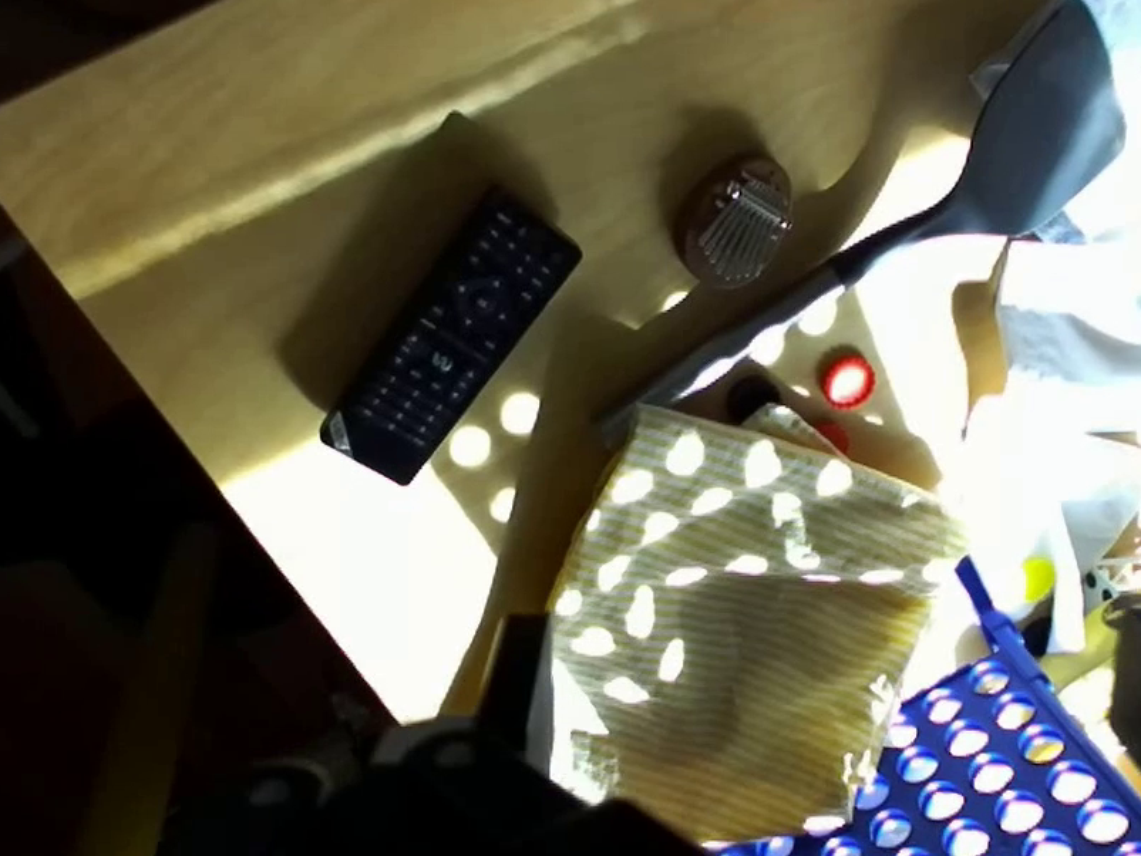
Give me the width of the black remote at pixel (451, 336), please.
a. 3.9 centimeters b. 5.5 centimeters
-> b. 5.5 centimeters
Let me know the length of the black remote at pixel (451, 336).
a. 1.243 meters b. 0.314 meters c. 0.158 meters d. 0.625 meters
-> c. 0.158 meters
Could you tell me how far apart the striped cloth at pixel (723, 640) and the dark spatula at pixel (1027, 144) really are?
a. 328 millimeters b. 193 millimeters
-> a. 328 millimeters
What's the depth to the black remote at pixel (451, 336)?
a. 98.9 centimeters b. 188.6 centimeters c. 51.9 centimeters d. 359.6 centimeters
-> c. 51.9 centimeters
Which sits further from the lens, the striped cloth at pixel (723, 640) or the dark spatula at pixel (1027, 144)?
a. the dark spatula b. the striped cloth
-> b. the striped cloth
